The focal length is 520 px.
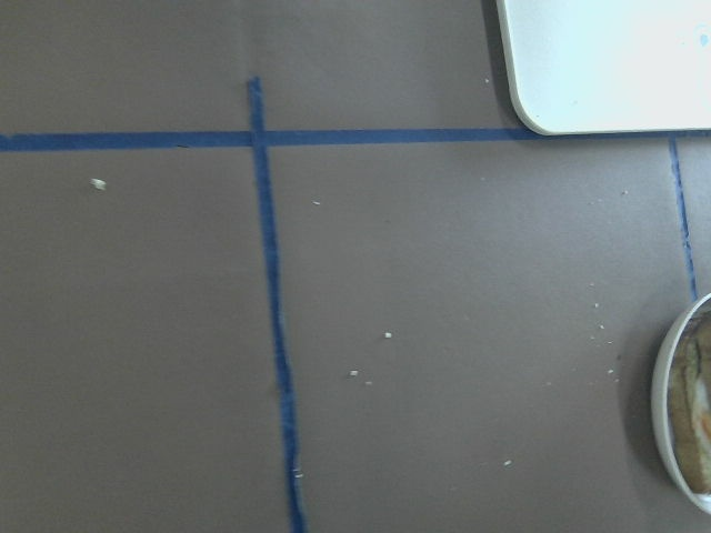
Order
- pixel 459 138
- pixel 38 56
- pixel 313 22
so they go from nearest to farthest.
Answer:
pixel 38 56 → pixel 313 22 → pixel 459 138

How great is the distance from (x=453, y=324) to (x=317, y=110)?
0.178m

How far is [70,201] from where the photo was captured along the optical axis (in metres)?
0.280

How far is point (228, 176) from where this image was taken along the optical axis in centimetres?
31.6

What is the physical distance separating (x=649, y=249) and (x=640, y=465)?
19.0 centimetres

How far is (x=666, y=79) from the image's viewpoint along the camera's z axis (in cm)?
49.4

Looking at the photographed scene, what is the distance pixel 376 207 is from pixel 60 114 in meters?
0.195

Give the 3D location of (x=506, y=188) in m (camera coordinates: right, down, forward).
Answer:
(0.117, -0.064, 0.405)

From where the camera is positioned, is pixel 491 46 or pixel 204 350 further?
pixel 491 46

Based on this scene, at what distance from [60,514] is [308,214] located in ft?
0.705

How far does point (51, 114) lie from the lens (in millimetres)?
280

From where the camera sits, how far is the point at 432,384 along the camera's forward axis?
364 millimetres

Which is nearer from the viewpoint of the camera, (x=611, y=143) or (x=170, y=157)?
(x=170, y=157)

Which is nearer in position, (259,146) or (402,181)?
(259,146)

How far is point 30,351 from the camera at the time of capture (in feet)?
0.875

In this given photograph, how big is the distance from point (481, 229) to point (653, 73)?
0.855 ft

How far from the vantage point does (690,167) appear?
50.3 centimetres

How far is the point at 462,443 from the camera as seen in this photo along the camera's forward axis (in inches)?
14.59

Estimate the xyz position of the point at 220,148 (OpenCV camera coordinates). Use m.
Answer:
(-0.083, -0.074, 0.316)

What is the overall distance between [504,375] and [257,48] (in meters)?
0.290

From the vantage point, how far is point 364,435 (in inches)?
13.37

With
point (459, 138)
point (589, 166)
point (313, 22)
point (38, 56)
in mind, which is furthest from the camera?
point (589, 166)

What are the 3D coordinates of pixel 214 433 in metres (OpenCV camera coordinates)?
(-0.082, 0.096, 0.301)
